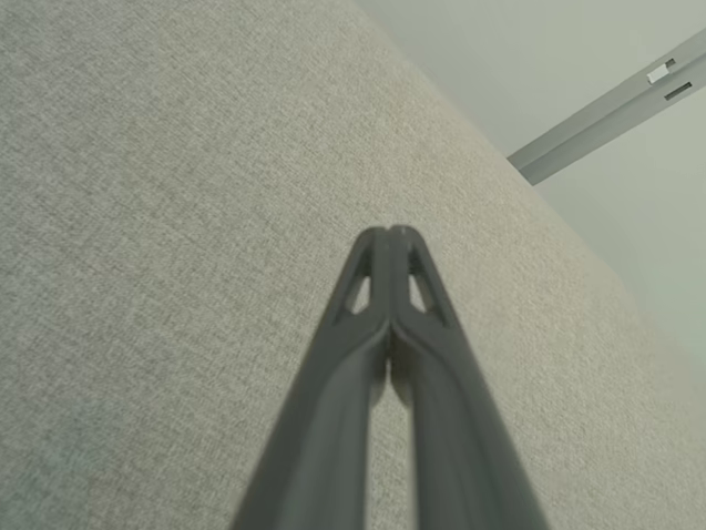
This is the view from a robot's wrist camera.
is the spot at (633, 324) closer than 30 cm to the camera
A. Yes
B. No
B.
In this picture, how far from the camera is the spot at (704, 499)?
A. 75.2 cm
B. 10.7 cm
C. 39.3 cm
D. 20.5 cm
C.
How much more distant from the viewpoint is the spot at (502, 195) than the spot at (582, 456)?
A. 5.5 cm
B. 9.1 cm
B.
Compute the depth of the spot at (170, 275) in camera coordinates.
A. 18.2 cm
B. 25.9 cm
A.
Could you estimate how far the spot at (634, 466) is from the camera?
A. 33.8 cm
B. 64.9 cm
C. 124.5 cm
A.
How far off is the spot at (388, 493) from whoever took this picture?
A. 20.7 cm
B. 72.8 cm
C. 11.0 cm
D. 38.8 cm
A.
